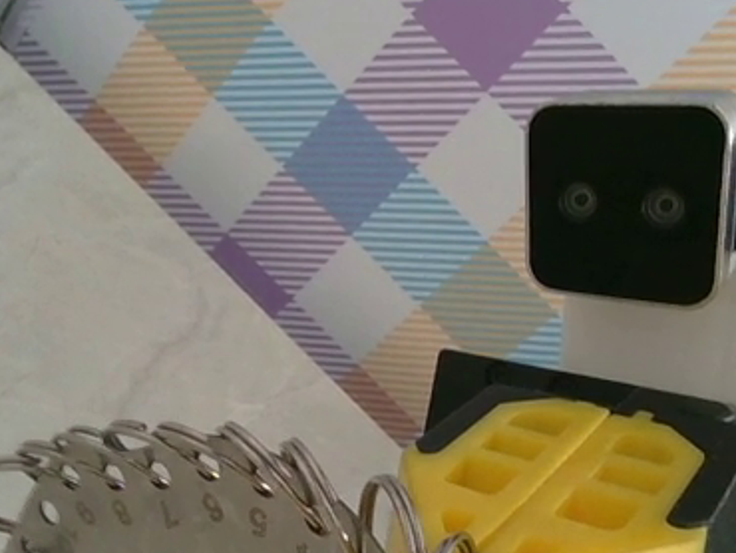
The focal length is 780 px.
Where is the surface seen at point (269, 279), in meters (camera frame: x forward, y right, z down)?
(0.753, -0.093, 0.004)

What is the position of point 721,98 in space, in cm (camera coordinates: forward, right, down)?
(14.9, 6.8, -3.4)

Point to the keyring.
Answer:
(114,544)

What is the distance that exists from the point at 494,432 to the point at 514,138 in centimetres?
53.8

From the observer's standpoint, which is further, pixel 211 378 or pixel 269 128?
pixel 269 128

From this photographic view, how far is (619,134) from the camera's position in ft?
0.503

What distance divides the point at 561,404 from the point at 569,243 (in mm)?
37

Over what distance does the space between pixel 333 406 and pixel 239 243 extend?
0.197m

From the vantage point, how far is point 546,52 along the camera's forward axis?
618 millimetres

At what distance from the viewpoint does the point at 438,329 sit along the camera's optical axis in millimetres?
710

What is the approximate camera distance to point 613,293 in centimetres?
16.2

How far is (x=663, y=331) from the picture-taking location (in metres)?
0.165

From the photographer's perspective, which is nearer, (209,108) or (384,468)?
(384,468)

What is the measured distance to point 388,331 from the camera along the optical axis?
0.727 m

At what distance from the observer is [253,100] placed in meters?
0.709

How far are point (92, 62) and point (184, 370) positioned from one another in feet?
1.141

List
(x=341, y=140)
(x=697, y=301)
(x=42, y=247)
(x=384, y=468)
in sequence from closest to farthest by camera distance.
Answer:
(x=697, y=301) < (x=42, y=247) < (x=384, y=468) < (x=341, y=140)

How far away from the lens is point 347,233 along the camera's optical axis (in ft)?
2.345
